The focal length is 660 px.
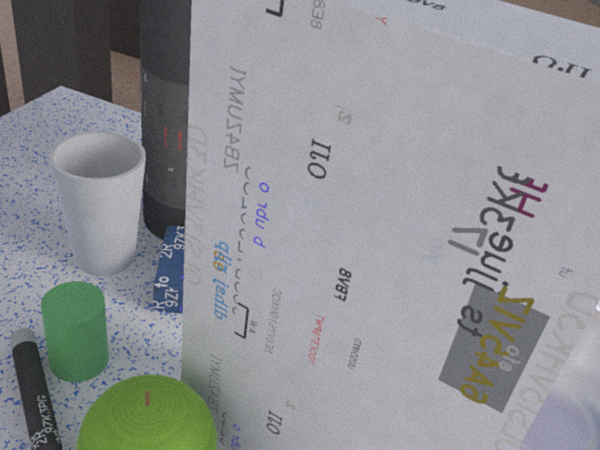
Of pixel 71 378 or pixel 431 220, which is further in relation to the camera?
pixel 71 378

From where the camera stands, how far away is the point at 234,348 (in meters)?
0.368

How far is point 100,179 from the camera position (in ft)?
1.538

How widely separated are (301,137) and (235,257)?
8.5 centimetres

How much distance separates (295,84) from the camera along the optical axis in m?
0.264

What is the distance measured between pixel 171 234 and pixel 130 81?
2080mm

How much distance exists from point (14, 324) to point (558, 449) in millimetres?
398

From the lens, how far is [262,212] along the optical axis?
12.08 inches

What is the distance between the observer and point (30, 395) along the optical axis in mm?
415

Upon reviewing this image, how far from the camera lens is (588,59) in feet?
0.719

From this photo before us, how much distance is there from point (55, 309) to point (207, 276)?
135mm

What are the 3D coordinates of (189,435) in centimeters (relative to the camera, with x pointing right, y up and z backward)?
(-6.0, -11.4, -35.3)

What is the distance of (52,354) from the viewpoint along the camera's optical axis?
1.434ft

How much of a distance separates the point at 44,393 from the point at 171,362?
0.091 m

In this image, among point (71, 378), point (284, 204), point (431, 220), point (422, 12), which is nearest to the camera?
point (422, 12)

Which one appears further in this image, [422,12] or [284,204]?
[284,204]

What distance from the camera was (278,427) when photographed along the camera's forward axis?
1.252 ft

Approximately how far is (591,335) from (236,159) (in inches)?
13.51

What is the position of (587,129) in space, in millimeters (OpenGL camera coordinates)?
(92, 31, -214)

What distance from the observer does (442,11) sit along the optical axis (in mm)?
242

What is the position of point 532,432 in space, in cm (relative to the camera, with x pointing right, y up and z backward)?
(16.1, -14.4, -46.3)

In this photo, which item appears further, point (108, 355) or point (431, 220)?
point (108, 355)

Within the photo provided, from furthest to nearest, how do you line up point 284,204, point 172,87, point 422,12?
point 172,87, point 284,204, point 422,12
